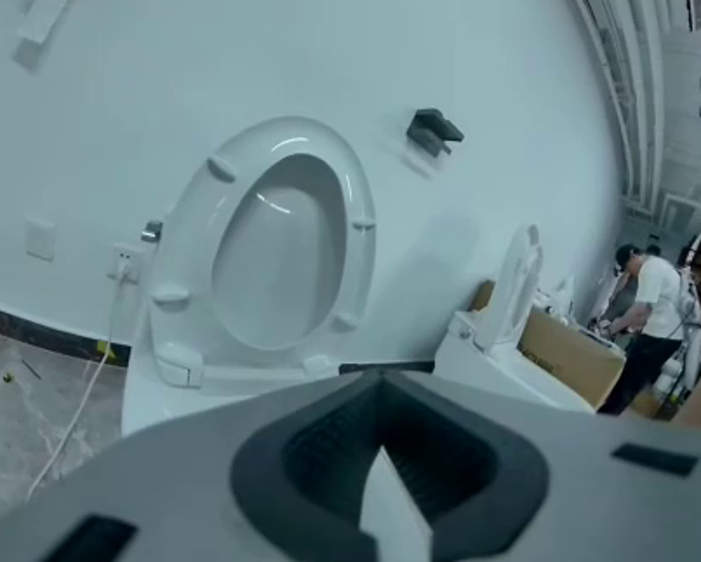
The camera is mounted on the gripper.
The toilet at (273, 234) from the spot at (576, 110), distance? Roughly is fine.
2.12m

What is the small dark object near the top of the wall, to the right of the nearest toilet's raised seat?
It is a dark, angular bracket-like fixture attached to the wall.

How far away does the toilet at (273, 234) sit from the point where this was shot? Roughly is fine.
0.44m

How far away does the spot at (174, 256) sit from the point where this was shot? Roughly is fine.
0.32m

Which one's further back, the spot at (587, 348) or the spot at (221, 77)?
The spot at (587, 348)

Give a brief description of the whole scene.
The camera looks over a gripper at toilets standing along a plain pale wall, with their seats raised. A cord runs from a wall outlet down to the floor on the left. Further back on the right, a person in a white shirt and dark cap leans over near a cardboard box.

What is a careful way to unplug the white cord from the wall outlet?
Grip the plug, not the cord.

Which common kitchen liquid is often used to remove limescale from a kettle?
Vinegar

